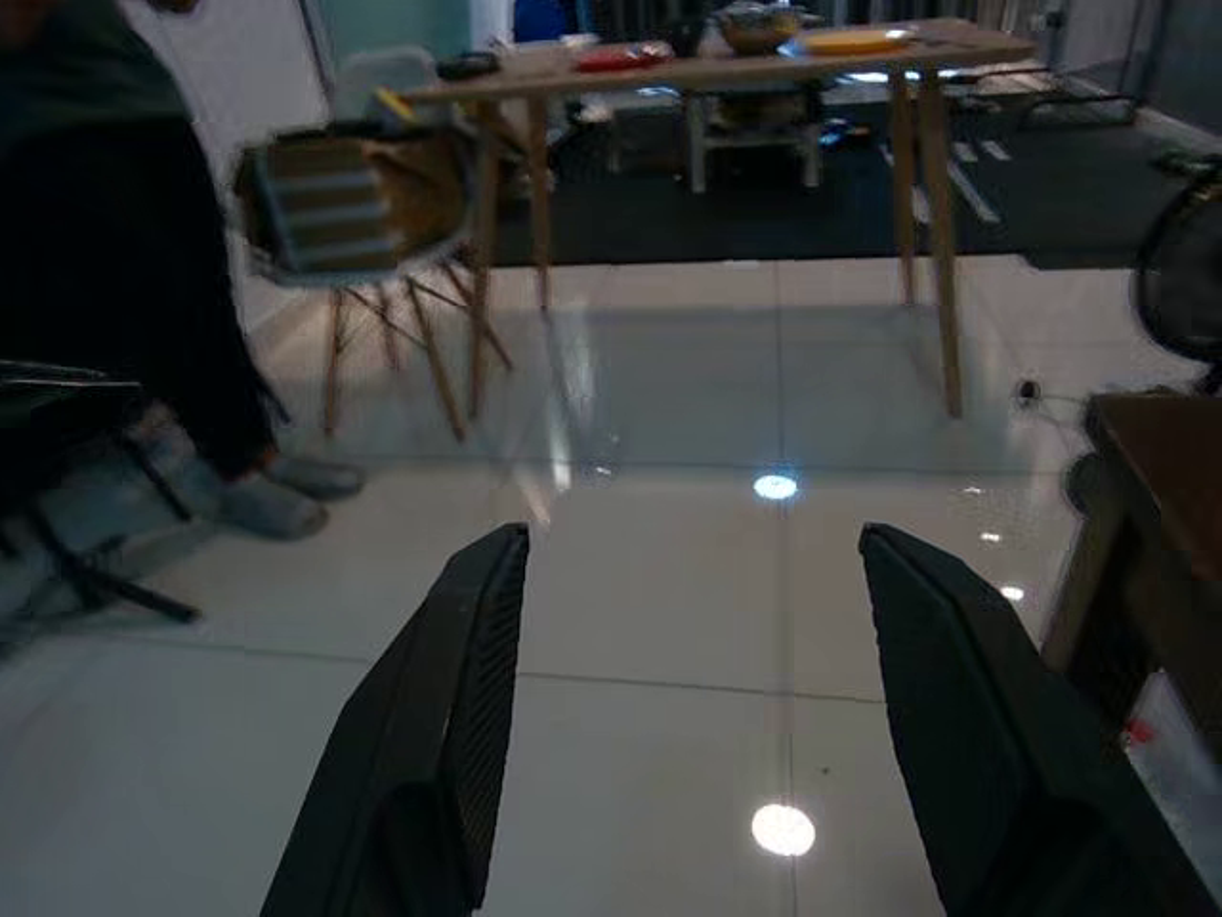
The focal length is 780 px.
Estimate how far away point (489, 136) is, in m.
1.475
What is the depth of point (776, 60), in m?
1.312
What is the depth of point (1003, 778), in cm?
7.0
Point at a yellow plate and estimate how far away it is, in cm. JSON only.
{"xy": [846, 39], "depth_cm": 133.4}
